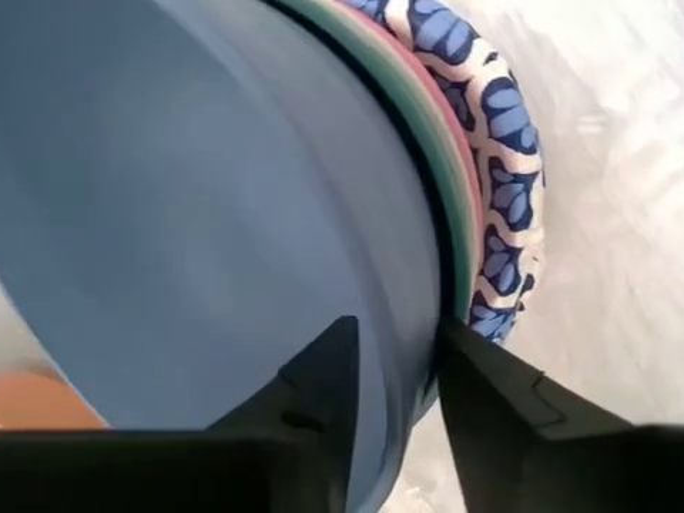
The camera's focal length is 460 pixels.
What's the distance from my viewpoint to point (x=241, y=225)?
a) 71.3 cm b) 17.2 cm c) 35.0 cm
b
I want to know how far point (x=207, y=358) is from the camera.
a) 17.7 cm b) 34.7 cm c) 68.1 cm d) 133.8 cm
a
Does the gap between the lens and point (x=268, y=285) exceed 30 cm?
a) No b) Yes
a
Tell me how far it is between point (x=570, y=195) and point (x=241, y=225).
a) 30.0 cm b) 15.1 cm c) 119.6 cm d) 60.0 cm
b
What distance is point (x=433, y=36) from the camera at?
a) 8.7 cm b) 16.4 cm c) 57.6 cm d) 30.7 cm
b
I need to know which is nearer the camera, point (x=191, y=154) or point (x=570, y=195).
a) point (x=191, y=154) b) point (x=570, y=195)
a
